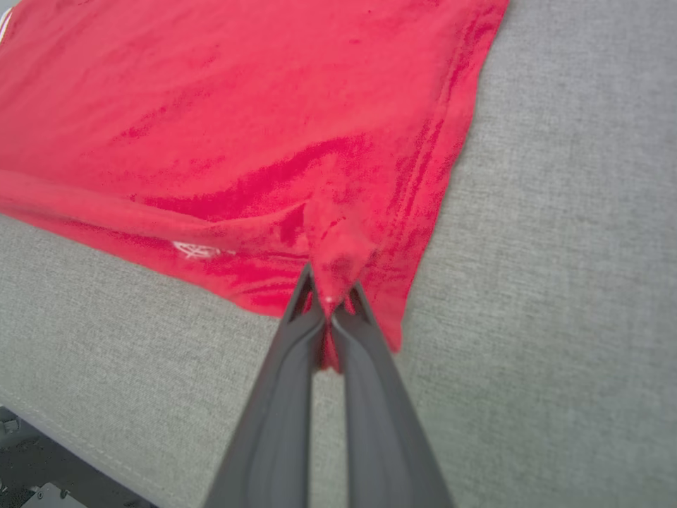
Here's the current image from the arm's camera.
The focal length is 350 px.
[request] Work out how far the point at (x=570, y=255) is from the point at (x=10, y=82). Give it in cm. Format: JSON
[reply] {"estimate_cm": 41.0}
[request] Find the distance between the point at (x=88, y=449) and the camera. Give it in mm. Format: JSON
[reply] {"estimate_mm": 165}
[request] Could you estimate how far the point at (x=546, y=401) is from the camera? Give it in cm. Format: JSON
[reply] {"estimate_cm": 12.9}
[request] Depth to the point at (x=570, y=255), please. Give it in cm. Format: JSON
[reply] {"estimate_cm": 14.1}
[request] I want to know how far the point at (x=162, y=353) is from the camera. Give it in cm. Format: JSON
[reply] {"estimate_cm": 16.5}
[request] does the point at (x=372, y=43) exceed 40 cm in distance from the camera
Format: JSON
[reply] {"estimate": false}
